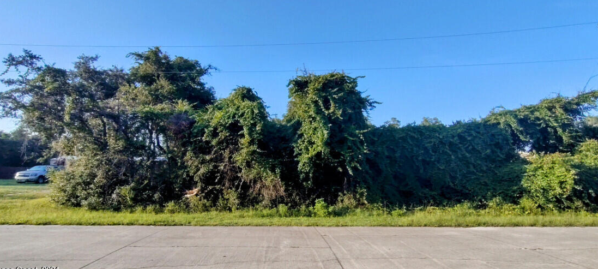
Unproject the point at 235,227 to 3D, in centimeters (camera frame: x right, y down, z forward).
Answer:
(-175, 256, 894)

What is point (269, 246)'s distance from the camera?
6.53 m

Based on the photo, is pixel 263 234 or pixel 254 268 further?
pixel 263 234

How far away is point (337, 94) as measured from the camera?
41.8ft

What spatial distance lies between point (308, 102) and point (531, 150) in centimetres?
1113

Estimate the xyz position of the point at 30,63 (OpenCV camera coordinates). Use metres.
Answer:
(-11.67, -3.08, 13.84)

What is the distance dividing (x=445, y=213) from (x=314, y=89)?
255 inches

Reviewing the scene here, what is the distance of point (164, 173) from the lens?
513 inches

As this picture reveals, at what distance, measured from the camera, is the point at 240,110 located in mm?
12379

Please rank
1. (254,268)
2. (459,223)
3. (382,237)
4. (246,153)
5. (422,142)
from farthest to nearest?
(422,142)
(246,153)
(459,223)
(382,237)
(254,268)

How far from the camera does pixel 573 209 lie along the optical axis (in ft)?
39.6

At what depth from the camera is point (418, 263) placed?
548 centimetres

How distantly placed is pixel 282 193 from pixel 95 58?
39.3 ft

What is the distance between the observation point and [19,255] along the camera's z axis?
18.7 feet

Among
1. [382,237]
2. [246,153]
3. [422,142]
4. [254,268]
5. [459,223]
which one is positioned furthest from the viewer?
[422,142]

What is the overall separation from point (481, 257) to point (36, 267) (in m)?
7.47

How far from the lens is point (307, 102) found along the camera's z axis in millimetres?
12646

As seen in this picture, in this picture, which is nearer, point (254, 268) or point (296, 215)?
point (254, 268)

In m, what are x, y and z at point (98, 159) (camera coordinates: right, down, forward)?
(-7.91, 0.99, 12.61)

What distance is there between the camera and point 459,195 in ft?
44.8

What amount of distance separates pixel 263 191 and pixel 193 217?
9.46 ft

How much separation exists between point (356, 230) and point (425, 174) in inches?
264

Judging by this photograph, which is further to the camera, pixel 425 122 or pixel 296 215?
pixel 425 122
